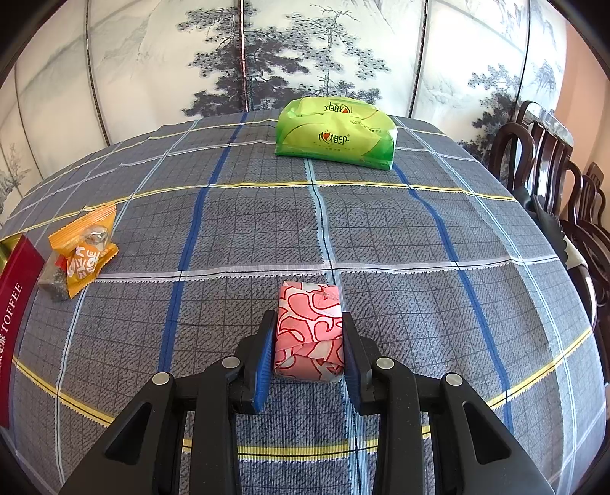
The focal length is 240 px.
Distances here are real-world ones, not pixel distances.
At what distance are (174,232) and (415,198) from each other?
226 mm

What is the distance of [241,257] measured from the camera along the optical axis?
158 mm

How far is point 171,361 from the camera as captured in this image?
109mm

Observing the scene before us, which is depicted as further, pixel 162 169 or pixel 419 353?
pixel 162 169

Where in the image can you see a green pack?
(336, 131)

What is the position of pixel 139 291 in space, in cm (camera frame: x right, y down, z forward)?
(-12.0, 2.4, 13.7)

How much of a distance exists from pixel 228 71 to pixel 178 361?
617 millimetres

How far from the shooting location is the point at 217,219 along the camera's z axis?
18.4cm

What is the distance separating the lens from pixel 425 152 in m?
0.296

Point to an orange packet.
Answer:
(82,251)

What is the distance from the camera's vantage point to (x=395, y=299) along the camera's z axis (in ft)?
0.460

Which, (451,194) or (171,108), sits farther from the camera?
(171,108)

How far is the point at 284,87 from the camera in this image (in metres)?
0.480

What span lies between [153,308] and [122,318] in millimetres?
27

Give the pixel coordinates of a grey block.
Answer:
[52,280]

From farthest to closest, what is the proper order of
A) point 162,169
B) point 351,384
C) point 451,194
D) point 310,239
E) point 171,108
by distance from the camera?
point 171,108 > point 162,169 > point 451,194 > point 310,239 > point 351,384

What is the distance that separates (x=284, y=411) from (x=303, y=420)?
0.034 ft

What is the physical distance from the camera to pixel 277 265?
15.5cm

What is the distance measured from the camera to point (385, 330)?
0.127 metres

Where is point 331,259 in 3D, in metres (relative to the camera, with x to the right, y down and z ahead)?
(0.017, 0.001, 0.160)
